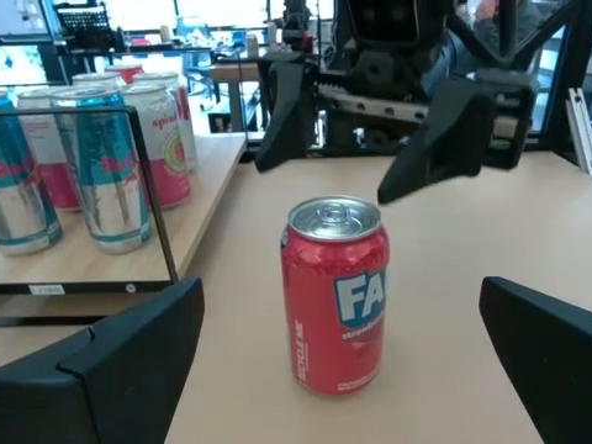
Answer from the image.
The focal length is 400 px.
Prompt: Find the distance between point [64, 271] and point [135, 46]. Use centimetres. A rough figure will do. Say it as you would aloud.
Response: four hundred seven centimetres

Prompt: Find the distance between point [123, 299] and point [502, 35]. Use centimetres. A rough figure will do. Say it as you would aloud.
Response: thirty-seven centimetres

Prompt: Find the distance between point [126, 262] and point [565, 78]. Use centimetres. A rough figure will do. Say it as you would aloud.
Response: sixty-eight centimetres

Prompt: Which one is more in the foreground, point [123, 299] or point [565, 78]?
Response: point [123, 299]

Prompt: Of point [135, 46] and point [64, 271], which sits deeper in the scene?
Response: point [135, 46]

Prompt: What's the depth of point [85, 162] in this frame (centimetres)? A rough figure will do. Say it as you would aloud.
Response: thirty-two centimetres

